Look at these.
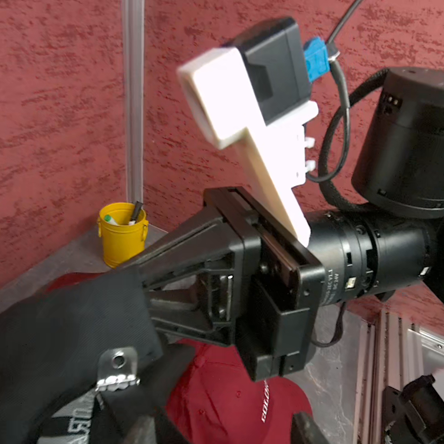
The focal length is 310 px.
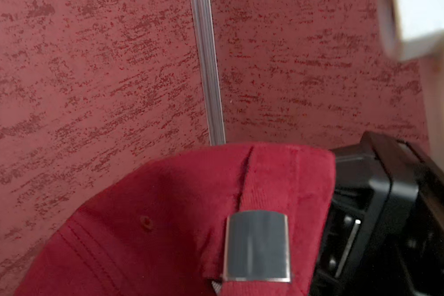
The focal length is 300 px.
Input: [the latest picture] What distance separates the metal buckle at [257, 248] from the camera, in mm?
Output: 81 mm
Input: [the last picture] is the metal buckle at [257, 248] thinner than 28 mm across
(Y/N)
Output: Y
